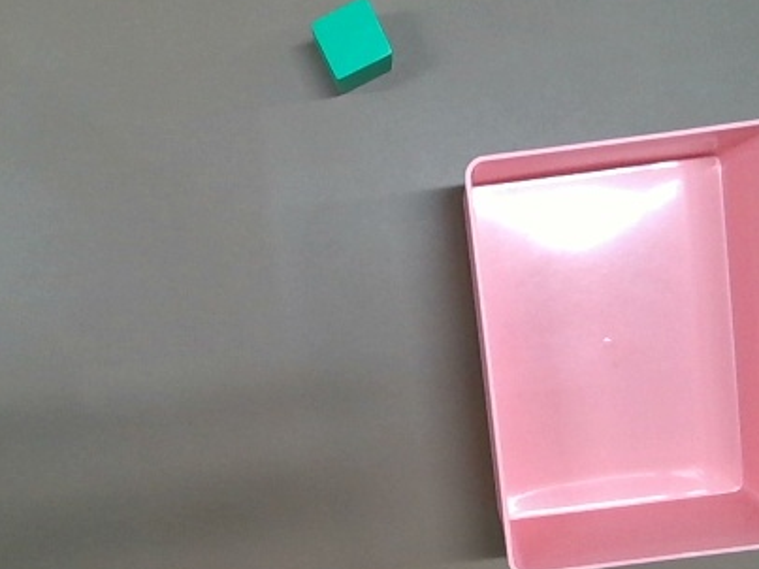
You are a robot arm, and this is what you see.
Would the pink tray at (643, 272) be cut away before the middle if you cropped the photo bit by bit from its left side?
No
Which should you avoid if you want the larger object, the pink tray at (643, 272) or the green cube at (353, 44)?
The green cube
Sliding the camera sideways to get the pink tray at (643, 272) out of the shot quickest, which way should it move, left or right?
Left
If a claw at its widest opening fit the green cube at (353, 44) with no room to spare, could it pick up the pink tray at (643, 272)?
No
